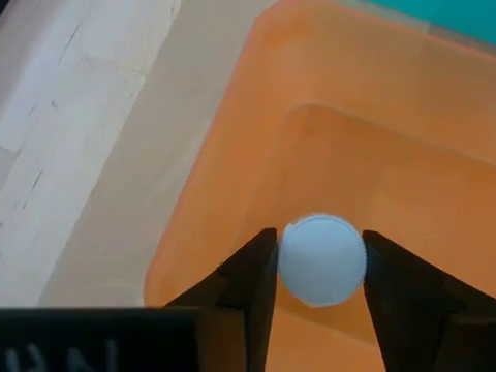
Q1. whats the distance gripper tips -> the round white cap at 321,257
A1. 1.1 cm

